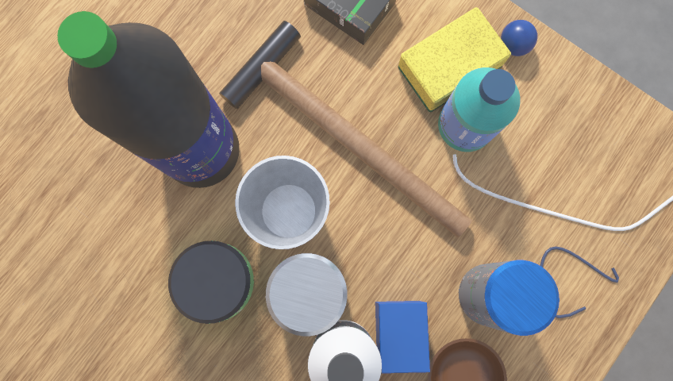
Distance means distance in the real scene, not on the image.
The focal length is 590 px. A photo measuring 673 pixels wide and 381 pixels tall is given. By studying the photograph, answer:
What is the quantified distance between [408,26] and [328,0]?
10.0 cm

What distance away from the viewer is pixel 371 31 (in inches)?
26.45

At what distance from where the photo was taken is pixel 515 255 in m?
0.644

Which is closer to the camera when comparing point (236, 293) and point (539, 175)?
point (236, 293)

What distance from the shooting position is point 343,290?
0.530 metres

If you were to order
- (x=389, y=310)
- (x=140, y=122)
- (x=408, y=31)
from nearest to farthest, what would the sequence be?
(x=140, y=122) < (x=389, y=310) < (x=408, y=31)

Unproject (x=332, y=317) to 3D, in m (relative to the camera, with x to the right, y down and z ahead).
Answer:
(-0.003, 0.113, 0.526)

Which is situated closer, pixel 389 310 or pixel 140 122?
pixel 140 122

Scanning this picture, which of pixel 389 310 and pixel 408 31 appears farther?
pixel 408 31

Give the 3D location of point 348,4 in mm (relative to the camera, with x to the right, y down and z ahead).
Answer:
(13, -206, 652)

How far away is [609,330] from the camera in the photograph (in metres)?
0.631

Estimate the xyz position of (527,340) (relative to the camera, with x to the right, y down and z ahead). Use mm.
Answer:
(204, 161, 630)

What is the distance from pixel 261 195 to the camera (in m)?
0.634

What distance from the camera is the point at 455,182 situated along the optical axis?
65.6cm

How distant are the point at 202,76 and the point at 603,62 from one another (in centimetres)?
113.8

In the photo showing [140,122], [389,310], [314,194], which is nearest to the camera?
[140,122]

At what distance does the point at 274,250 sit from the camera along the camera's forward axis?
64.5 cm

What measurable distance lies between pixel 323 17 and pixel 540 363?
1.488 ft

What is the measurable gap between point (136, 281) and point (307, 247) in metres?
0.190

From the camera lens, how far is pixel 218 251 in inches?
24.00

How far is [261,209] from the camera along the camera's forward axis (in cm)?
64.5

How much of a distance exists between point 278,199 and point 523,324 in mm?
285

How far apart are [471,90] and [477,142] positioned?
7.7 centimetres
